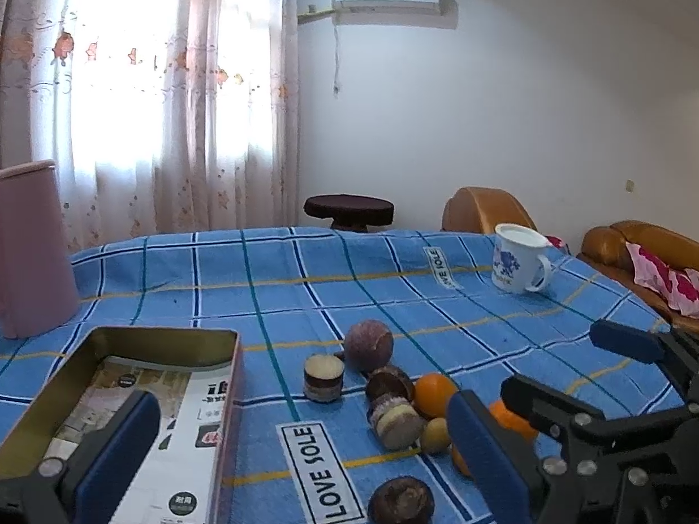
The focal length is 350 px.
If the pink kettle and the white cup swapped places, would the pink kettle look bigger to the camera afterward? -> no
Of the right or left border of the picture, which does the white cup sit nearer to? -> right
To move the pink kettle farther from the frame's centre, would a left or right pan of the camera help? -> right
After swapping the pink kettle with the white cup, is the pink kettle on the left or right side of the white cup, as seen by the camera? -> right
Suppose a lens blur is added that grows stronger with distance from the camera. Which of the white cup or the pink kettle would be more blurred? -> the white cup
